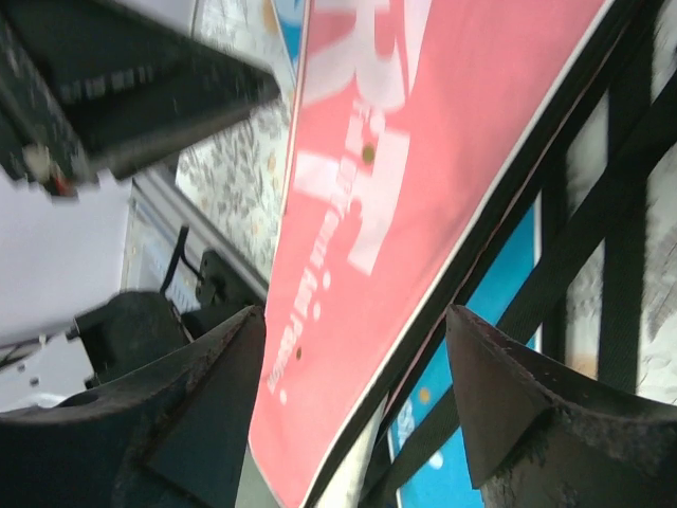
Suppose you drive the end effector forward by 70 millimetres. Would you still come up short of the pink cover seen at (428, 73)? Answer: Yes.
Is the gap between the fingertips and the blue cover seen at (446, 486) smaller than 420 millimetres? Answer: Yes.
What forward distance along the gripper's axis separates the fingertips from the black strap seen at (661, 127)? A rough figure will do. Spell it out. Answer: Ninety-seven millimetres.
Sideways distance, fingertips to the black strap seen at (661, 127)? A rough figure will do. Spell it out. Answer: One hundred forty millimetres right.
Test item: indicate whether the pink cover seen at (428, 73) is located left or right of the gripper. Answer: Right.
